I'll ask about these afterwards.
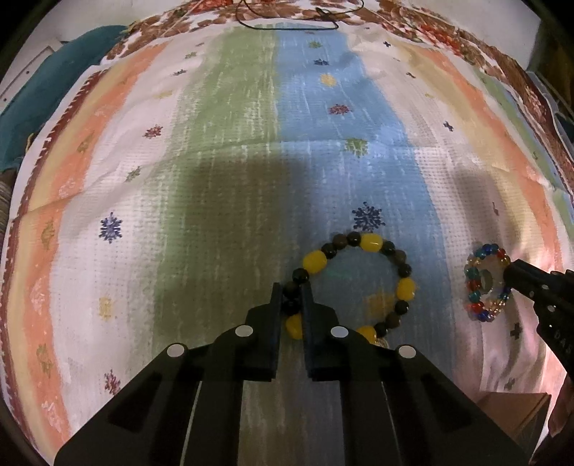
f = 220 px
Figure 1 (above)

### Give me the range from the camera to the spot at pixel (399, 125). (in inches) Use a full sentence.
Relative to the camera, the spot at pixel (399, 125) sits at a depth of 6.7 in.

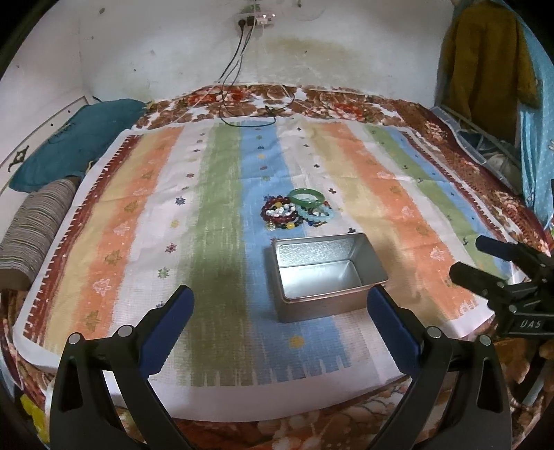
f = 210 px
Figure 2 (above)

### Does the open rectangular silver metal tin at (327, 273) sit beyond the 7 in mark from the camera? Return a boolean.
true

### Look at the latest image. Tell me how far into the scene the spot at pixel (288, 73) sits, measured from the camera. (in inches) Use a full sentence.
Along the camera's viewing axis, the spot at pixel (288, 73) is 33.2 in out.

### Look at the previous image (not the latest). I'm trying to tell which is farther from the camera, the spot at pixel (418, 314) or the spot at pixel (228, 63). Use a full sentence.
Checking the spot at pixel (418, 314) against the spot at pixel (228, 63), the farther from the camera turns out to be the spot at pixel (228, 63).

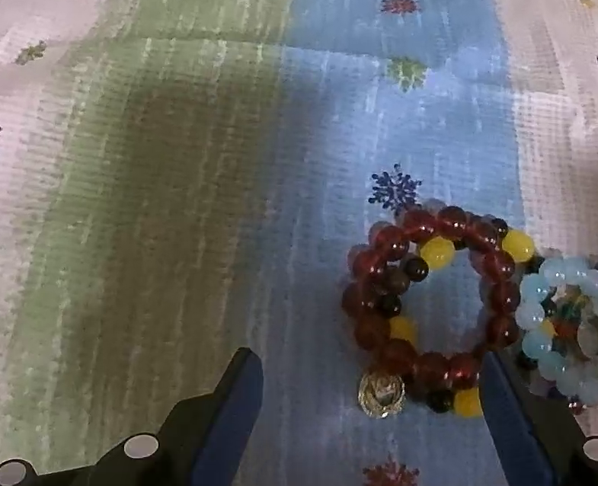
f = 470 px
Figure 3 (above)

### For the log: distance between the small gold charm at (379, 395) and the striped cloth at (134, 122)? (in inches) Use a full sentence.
The direct distance between the small gold charm at (379, 395) and the striped cloth at (134, 122) works out to 5.7 in.

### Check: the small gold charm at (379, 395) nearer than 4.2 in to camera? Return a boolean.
false

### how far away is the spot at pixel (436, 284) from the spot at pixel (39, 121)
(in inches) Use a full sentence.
The estimated distance from the spot at pixel (436, 284) to the spot at pixel (39, 121) is 7.2 in.

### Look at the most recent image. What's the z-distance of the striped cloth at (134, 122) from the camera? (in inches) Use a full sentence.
The distance from the camera to the striped cloth at (134, 122) is 7.3 in.

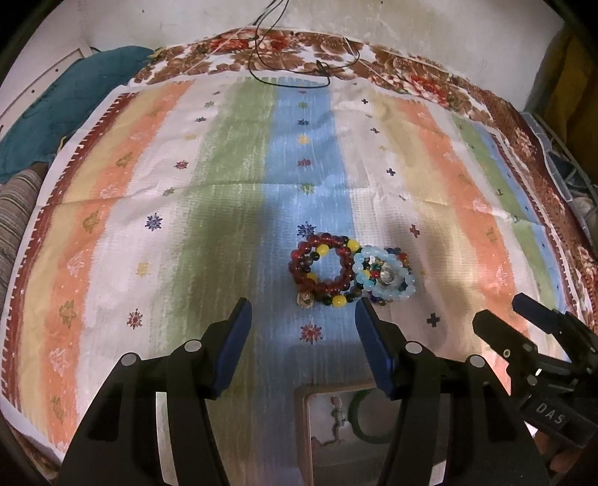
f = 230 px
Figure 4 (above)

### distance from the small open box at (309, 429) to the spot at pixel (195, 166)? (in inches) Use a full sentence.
The direct distance between the small open box at (309, 429) and the spot at pixel (195, 166) works out to 13.8 in.

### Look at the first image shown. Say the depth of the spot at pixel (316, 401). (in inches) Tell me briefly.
The depth of the spot at pixel (316, 401) is 3.9 in.

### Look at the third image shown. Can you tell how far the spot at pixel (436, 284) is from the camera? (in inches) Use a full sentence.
The estimated depth of the spot at pixel (436, 284) from the camera is 6.9 in.

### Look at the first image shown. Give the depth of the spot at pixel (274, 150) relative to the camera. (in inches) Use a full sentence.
Measured from the camera, the spot at pixel (274, 150) is 6.1 in away.

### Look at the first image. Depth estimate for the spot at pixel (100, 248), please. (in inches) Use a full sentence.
The camera is separated from the spot at pixel (100, 248) by 4.8 in.

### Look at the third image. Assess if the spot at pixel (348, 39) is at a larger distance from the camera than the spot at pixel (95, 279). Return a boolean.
true

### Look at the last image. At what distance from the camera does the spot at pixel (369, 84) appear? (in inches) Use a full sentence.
The spot at pixel (369, 84) appears at a camera distance of 19.2 in.

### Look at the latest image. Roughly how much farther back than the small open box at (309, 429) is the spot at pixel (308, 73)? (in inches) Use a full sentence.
How much farther the spot at pixel (308, 73) is than the small open box at (309, 429) from the camera: 13.0 in.

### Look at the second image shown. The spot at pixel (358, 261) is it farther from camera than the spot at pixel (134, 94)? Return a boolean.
false

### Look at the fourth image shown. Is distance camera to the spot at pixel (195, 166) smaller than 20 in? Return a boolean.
true

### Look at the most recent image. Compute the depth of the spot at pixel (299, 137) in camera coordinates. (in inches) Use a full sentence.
The spot at pixel (299, 137) lies at roughly 13.5 in from the camera.

